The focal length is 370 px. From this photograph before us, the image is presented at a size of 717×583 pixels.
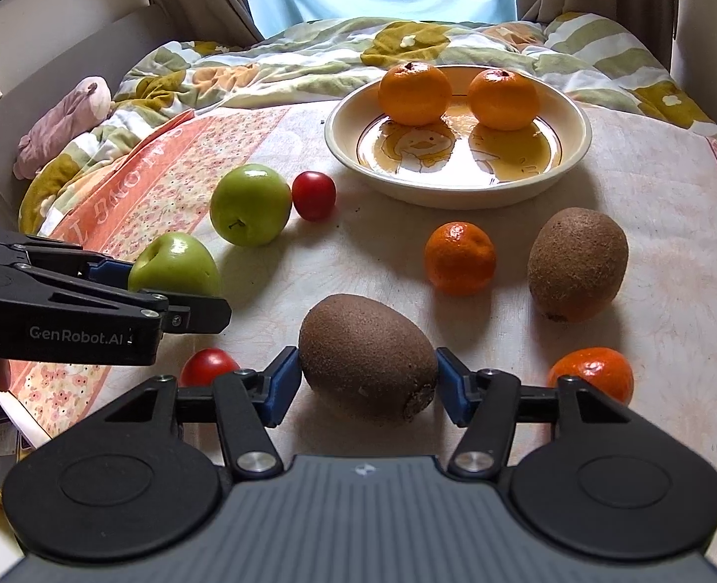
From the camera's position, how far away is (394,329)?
4.98 inches

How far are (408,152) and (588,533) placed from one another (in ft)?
0.899

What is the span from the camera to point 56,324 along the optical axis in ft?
0.282

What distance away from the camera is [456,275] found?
7.01 inches

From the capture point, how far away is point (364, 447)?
156mm

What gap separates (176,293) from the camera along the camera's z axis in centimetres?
15.7

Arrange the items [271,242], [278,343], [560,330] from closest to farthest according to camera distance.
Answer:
[560,330]
[278,343]
[271,242]

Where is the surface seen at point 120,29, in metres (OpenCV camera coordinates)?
(-1.016, -1.075, 1.013)

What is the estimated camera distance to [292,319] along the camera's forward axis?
8.13 inches

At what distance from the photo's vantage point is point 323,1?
1.237 meters

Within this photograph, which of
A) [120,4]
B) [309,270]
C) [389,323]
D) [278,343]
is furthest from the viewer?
[120,4]

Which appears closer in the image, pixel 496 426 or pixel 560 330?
pixel 496 426

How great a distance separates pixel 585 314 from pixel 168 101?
121.9 centimetres

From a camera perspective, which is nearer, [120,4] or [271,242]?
[271,242]

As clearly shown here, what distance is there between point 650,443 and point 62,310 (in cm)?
15.4

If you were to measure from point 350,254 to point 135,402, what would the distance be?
16.7 centimetres

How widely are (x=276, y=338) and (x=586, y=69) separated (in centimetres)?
86.8

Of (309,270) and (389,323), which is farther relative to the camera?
(309,270)

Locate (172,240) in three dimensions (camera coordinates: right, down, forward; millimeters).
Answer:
(-96, -25, 174)

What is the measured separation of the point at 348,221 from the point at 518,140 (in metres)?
0.151

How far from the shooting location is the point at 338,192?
0.266 metres

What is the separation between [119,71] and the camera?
3.417 ft

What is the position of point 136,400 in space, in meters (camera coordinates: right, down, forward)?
(-0.055, 0.028, 0.078)
